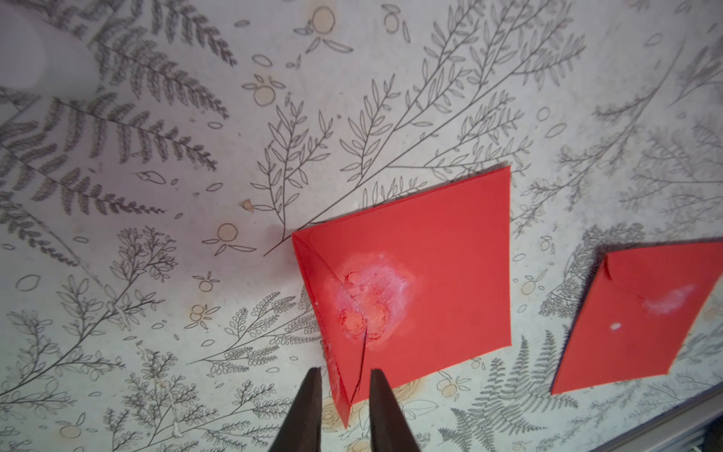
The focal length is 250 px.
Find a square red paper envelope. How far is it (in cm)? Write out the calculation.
Position in the image: (405, 267)
Edge pixels: (320, 328), (508, 270)
Size in pixels = sqrt((508 - 320)**2 + (328 - 270)**2) = 197 px
Actual size ~ 10.8 cm
Depth = focal length * actual size / size in pixels = 250 * 10.8 / 197 = 13.7 cm
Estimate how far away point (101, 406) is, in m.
0.13
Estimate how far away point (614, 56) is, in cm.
11.3
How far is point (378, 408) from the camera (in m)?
0.07
